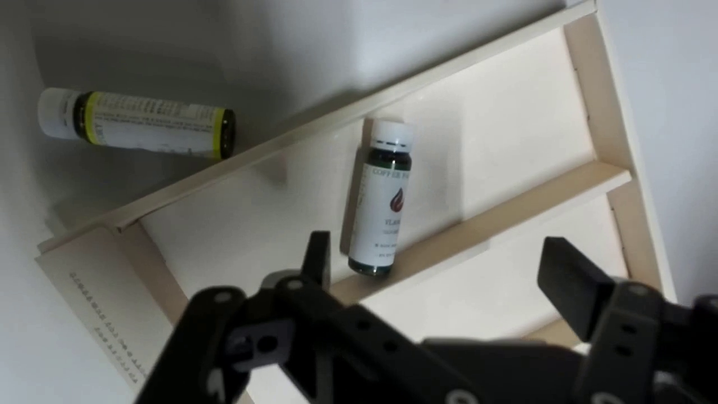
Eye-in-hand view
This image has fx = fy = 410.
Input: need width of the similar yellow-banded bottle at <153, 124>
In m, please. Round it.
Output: 0.02m, roughly.
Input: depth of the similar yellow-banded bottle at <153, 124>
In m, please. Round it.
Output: I'd say 0.18m.
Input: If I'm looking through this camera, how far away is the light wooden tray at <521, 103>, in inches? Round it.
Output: Maybe 9in.
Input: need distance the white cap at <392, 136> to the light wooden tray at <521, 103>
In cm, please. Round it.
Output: roughly 7cm
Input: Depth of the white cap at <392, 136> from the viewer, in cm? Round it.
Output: 20cm, roughly.
